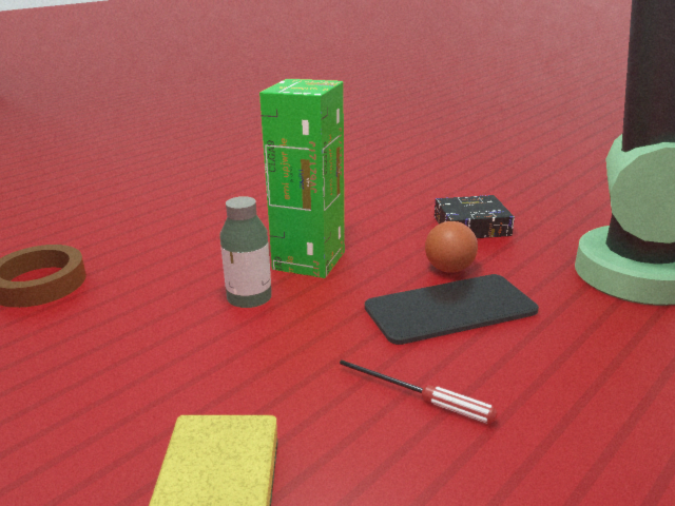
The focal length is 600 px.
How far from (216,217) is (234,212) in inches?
10.10

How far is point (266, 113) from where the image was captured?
23.92 inches

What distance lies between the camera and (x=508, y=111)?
4.279 feet

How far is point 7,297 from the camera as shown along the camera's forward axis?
2.034ft

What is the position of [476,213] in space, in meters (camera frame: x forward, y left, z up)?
(0.760, -0.171, 0.049)

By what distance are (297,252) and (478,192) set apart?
1.141ft

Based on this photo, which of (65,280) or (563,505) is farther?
(65,280)

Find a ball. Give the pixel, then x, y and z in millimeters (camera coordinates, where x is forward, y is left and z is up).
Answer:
(450, 247), at (649, -120, 6)

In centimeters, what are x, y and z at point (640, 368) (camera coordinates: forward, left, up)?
(53.1, -25.7, -9.8)

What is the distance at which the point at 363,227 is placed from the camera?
794 mm

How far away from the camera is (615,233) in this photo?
0.640m

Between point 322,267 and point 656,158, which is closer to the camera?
point 656,158

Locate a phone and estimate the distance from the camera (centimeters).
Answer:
(448,308), 60.2 centimeters

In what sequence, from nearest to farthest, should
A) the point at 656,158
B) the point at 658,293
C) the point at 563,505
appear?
1. the point at 563,505
2. the point at 656,158
3. the point at 658,293

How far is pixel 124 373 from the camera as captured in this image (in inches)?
20.68

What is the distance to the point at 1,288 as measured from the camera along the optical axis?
0.616m

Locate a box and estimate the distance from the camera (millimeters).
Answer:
(477,214), 757 millimeters

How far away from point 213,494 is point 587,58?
5.927ft

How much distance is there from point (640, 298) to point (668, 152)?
14.7 centimetres

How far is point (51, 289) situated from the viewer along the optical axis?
2.065 feet
